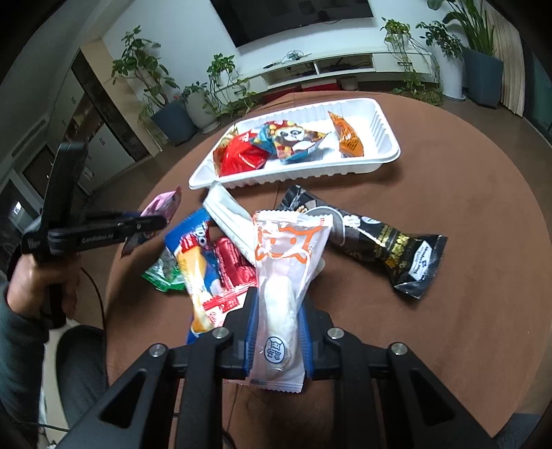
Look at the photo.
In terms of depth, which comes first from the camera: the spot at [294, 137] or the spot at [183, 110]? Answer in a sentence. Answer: Weighing the spot at [294, 137] against the spot at [183, 110] for camera distance, the nearer is the spot at [294, 137].
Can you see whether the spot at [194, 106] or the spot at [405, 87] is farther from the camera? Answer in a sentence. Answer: Measured from the camera, the farther of the spot at [194, 106] and the spot at [405, 87] is the spot at [194, 106].
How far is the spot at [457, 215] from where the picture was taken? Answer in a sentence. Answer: The estimated depth of the spot at [457, 215] from the camera is 14.7 cm.
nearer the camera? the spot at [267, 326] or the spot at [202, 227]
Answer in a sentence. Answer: In the comparison between the spot at [267, 326] and the spot at [202, 227], the closer to the camera is the spot at [267, 326].
